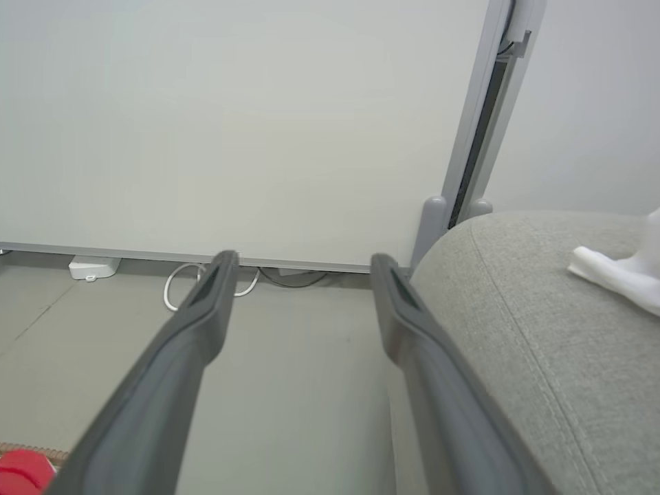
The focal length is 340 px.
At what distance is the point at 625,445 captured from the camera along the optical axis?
14.7cm

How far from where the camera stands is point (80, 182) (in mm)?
592

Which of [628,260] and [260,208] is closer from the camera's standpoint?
[628,260]

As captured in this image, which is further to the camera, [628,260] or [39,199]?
[39,199]

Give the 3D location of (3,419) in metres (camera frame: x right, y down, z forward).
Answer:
(-0.477, 0.253, 0.439)

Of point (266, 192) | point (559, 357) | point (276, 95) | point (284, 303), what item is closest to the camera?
point (559, 357)

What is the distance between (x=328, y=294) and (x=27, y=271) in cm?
69.5

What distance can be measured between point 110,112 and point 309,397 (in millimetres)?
567

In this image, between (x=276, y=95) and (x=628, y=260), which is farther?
(x=276, y=95)

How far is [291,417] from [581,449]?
1.360 feet

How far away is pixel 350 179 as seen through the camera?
59.1 centimetres

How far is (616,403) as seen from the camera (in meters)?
0.162

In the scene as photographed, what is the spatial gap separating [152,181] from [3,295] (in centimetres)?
42.6

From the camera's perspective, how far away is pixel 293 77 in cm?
50.0

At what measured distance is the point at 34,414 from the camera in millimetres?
451

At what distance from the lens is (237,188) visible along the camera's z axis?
599 millimetres

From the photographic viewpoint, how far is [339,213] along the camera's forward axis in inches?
24.64

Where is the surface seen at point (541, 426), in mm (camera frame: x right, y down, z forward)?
(105, 89, 171)

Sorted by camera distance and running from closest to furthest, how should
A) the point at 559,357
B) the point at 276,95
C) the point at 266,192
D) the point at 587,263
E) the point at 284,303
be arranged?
the point at 559,357 → the point at 587,263 → the point at 276,95 → the point at 266,192 → the point at 284,303

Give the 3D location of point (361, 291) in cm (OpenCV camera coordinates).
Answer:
(6.7, 9.5, 74.2)

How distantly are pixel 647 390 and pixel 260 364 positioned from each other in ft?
1.657

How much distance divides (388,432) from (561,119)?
54.4 cm

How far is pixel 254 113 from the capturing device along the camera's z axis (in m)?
0.528
